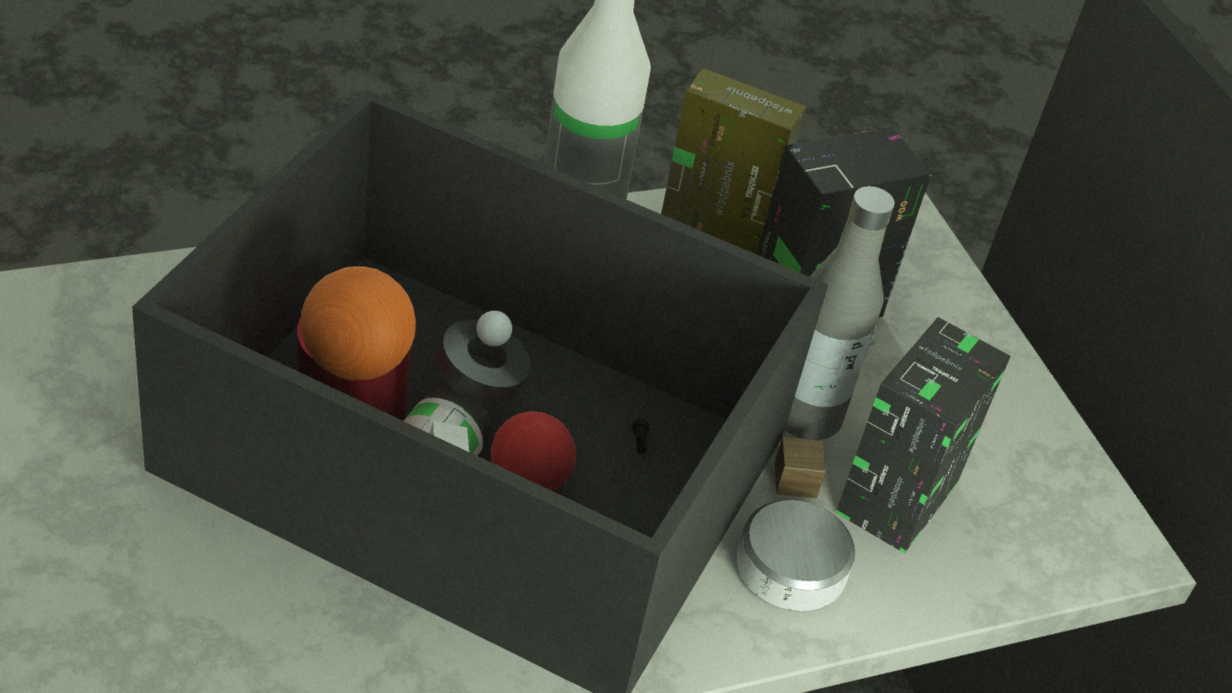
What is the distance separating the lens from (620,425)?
1.406 metres

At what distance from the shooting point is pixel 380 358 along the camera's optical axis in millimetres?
1237

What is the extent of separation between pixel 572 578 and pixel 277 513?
0.243 meters

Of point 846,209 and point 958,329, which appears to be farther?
point 846,209

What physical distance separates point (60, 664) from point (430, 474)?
28.5cm

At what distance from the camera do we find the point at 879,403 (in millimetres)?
1284

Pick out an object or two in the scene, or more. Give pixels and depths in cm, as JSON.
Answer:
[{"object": "box", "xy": [921, 433], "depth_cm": 127.6}]

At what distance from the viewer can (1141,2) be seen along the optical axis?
5.192ft

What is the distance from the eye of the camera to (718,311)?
1.358 meters

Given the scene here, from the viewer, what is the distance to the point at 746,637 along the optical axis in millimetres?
1279

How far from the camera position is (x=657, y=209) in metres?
1.607

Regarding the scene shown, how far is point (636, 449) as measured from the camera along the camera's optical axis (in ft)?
4.560

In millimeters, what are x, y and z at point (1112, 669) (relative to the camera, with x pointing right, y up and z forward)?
(503, -327, 1780)

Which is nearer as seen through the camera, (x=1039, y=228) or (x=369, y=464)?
(x=369, y=464)

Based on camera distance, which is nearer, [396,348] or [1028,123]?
[396,348]

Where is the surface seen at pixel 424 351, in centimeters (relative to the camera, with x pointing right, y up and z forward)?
(-15.6, -0.4, 143.4)

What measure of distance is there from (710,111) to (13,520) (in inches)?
24.74

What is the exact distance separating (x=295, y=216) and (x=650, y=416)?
32.2cm
